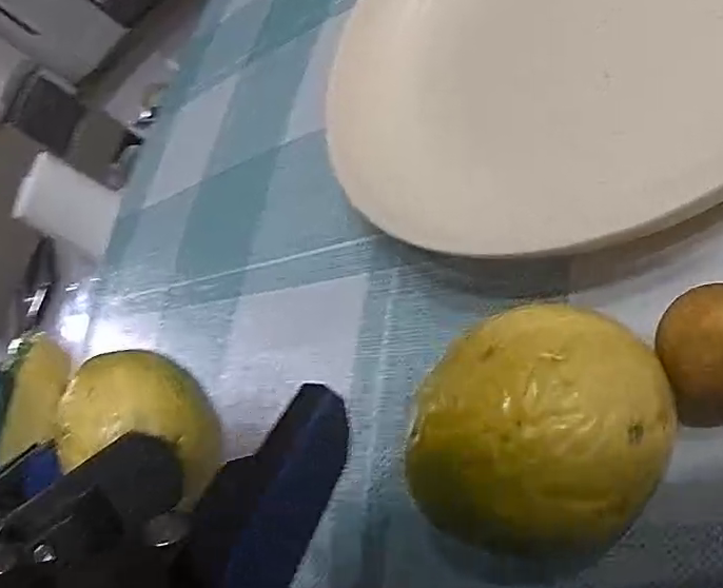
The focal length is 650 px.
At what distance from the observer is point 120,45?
2984 millimetres

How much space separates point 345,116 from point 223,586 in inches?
6.61

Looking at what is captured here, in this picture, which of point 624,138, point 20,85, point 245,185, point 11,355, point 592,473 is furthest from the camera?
point 20,85

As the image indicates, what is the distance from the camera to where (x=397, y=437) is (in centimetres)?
18.6

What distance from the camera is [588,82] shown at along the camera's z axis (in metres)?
0.172

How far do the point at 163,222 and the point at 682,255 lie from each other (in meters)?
0.300

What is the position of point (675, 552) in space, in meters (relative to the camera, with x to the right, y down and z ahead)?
(0.062, 0.057, 0.118)

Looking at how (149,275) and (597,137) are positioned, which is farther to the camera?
(149,275)

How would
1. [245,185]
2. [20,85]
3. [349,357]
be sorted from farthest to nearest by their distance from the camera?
[20,85]
[245,185]
[349,357]

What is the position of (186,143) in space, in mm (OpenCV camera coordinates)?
(-113, -88, 386)

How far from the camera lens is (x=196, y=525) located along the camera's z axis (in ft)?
0.281

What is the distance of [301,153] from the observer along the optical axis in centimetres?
27.3

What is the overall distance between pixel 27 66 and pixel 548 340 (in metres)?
1.911

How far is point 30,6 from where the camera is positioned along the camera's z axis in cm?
277.9

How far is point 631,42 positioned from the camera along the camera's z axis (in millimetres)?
166

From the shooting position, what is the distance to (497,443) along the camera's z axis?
110mm

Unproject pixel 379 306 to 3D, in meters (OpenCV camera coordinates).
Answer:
(0.006, 0.004, 0.208)

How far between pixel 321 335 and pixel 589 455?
0.436 ft

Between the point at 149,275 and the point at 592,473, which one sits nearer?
the point at 592,473

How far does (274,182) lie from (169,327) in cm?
9.3

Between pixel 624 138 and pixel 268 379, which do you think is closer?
pixel 624 138

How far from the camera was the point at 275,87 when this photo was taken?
31.9cm

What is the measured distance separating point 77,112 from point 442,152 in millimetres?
1732
